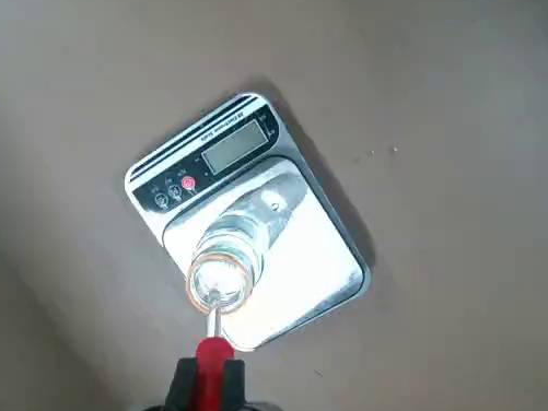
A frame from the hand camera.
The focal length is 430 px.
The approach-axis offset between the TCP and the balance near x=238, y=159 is 0.22 meters.
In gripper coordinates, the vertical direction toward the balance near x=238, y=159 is up.
